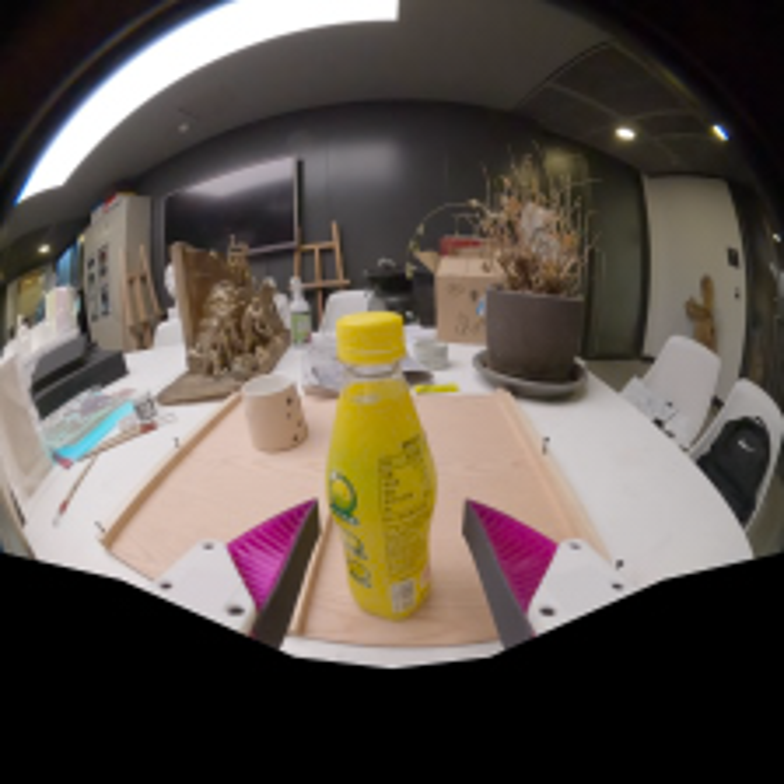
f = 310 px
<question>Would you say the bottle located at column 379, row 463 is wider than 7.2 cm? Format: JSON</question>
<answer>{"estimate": false}</answer>
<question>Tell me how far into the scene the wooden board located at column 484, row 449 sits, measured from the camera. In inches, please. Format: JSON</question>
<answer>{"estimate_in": 17}</answer>
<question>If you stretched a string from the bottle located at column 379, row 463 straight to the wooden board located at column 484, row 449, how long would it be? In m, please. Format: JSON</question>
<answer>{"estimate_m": 0.31}</answer>
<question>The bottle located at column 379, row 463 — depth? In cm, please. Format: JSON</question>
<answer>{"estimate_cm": 14}</answer>
